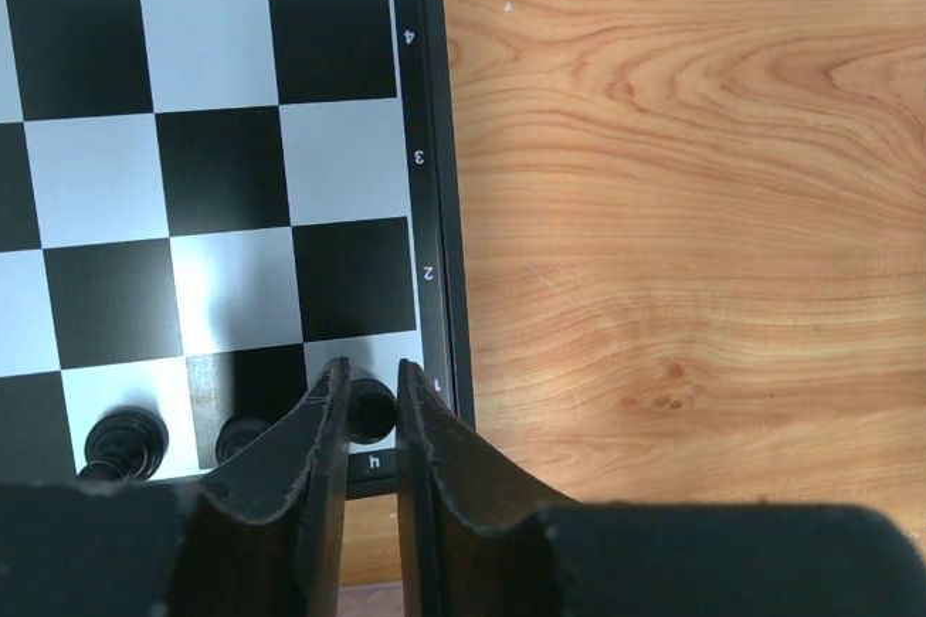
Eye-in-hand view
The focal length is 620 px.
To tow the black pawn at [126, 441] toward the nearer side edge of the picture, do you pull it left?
yes
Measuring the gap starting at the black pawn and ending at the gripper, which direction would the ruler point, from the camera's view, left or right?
right
